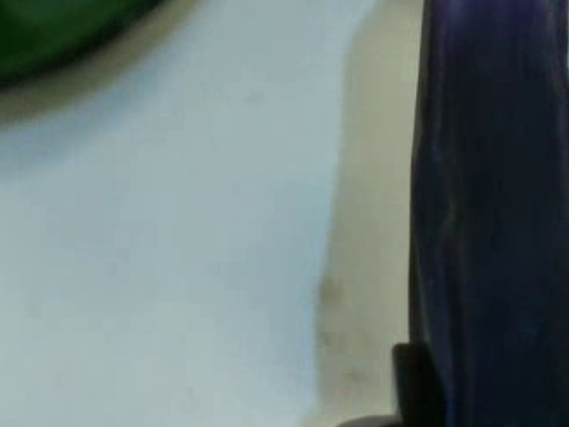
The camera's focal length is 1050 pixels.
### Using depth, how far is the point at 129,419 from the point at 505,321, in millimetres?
177 millimeters

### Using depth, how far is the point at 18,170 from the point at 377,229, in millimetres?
112 millimeters

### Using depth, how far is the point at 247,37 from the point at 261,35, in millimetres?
4 millimeters

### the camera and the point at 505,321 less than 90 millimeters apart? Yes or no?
No

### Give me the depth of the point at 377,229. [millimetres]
316 millimeters

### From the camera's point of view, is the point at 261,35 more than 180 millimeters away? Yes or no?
Yes

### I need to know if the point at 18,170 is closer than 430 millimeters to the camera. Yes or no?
Yes

